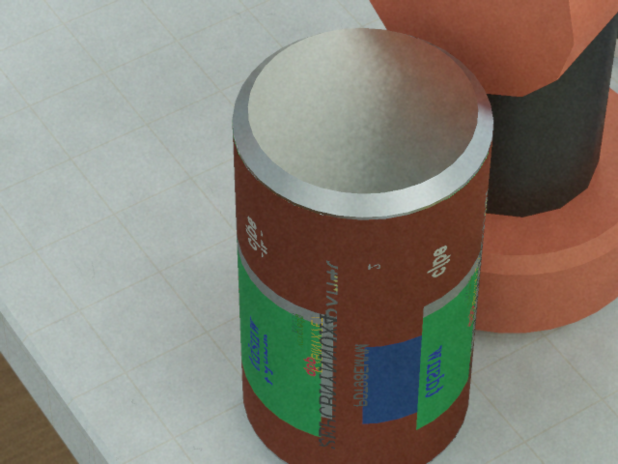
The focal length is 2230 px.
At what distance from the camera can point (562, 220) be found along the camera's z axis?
0.652 m

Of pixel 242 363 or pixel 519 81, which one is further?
pixel 242 363

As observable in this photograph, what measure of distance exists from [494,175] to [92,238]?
0.437ft

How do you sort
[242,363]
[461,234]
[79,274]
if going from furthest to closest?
[79,274]
[242,363]
[461,234]

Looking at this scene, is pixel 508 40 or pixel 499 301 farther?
pixel 499 301

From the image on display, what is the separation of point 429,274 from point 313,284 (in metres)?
0.030

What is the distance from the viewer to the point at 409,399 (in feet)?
1.979

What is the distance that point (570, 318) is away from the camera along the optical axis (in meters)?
0.664

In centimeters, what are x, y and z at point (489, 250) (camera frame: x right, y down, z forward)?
(5.2, 0.5, 64.4)

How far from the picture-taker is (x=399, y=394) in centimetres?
59.9

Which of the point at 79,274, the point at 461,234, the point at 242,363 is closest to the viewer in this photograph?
the point at 461,234

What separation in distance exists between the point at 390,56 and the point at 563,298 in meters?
0.118

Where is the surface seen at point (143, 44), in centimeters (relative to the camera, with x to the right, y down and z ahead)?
(-5.6, -6.3, 75.0)

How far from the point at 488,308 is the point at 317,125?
0.122 m

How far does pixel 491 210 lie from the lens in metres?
0.652

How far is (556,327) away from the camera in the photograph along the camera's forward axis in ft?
2.182

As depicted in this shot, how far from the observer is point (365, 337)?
1.896ft

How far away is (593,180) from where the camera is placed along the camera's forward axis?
0.662 m

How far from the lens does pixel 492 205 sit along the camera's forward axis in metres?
0.651

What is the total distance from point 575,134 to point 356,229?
11.2cm

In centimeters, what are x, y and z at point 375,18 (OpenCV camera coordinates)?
(2.2, -7.2, 75.8)

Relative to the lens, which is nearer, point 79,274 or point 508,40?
point 508,40

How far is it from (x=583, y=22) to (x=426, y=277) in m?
0.076
